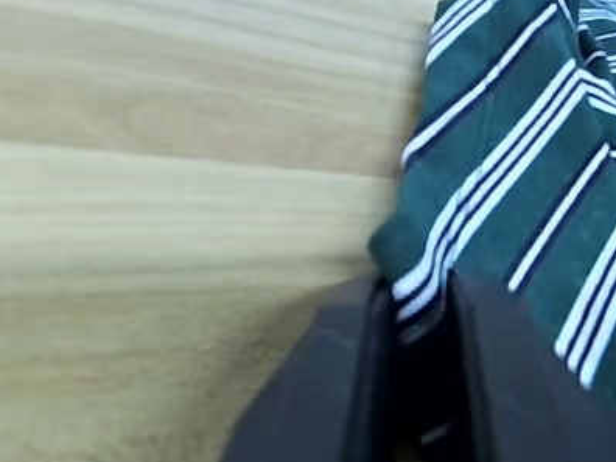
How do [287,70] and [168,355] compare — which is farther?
[287,70]

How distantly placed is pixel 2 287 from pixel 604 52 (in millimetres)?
179

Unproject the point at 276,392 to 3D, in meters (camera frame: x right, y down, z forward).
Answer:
(-0.004, 0.022, 0.064)

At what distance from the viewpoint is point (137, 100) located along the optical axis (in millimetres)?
116

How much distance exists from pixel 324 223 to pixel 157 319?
0.133 feet

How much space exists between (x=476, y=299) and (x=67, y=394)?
67 millimetres

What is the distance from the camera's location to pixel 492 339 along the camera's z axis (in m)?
0.07

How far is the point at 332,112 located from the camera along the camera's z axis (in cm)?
13.0

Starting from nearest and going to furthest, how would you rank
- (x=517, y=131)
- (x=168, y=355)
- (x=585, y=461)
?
(x=585, y=461), (x=168, y=355), (x=517, y=131)

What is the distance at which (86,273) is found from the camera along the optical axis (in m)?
0.09

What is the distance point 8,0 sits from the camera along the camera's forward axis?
121 mm

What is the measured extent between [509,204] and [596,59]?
0.08 meters

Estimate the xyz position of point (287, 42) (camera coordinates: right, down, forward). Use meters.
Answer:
(-0.005, -0.054, 0.142)

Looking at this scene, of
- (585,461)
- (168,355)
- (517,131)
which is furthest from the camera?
(517,131)

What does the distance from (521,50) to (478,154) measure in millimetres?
44

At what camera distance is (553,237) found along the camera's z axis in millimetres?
103

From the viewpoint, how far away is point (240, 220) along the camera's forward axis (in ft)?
0.34

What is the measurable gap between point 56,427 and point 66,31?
0.09 metres

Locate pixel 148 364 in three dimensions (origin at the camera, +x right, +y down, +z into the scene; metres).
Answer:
(-0.027, 0.023, 0.085)

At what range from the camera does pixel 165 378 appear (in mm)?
84

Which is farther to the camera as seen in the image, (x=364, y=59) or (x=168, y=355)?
(x=364, y=59)

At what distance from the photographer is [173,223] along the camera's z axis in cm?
10.1
